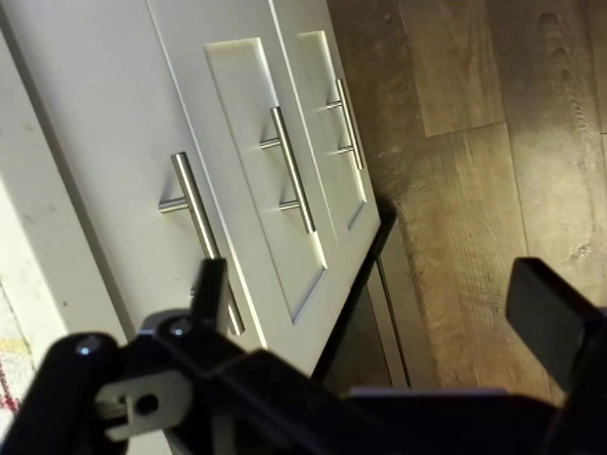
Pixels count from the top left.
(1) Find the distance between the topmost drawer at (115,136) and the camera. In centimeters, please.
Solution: Approximately 36.7cm.
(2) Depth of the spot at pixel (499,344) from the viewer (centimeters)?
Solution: That's 122.1cm.
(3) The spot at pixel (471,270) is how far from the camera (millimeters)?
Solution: Depth: 1177mm.
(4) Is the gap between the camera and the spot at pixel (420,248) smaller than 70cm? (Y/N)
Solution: N
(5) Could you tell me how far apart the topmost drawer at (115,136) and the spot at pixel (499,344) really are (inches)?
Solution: The distance is about 42.7in.
